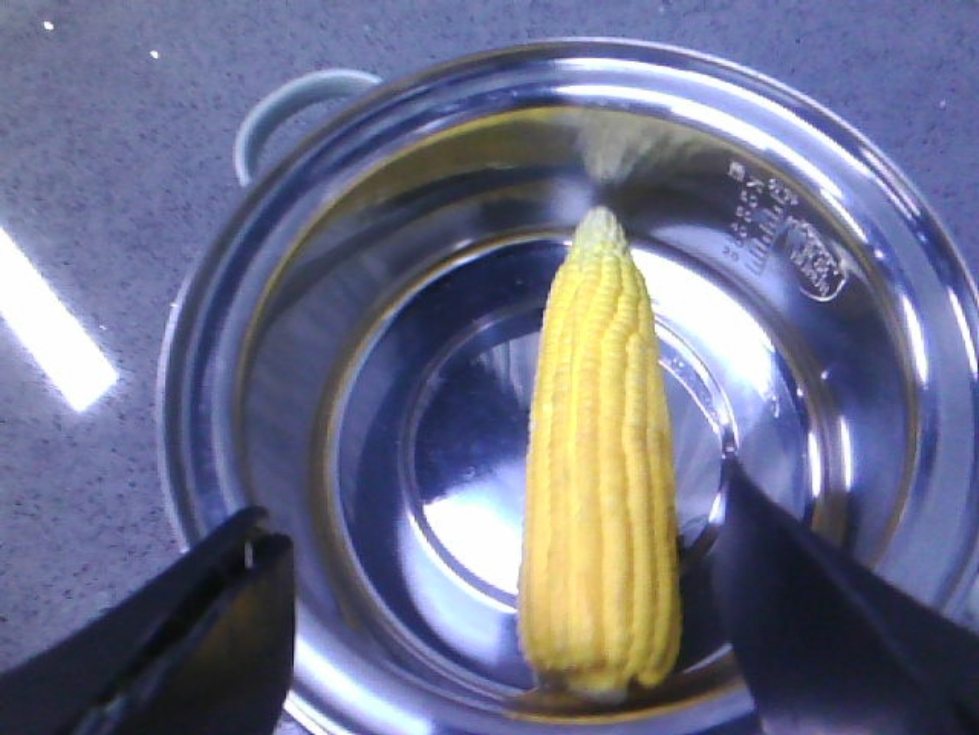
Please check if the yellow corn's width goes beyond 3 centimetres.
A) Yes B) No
A) Yes

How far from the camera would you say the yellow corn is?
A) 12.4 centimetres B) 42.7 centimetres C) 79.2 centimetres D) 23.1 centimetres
D) 23.1 centimetres

